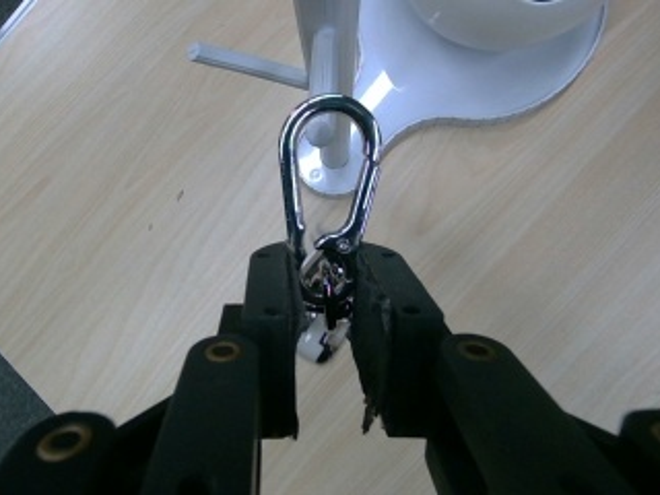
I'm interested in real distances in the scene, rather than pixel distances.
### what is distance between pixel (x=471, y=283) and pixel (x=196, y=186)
21.3 cm.

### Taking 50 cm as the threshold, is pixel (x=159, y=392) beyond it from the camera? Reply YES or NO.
NO.

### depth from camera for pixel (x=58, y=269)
33.5 cm.

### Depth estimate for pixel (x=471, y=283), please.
32.5 cm.

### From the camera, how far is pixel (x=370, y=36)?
32.4 cm.

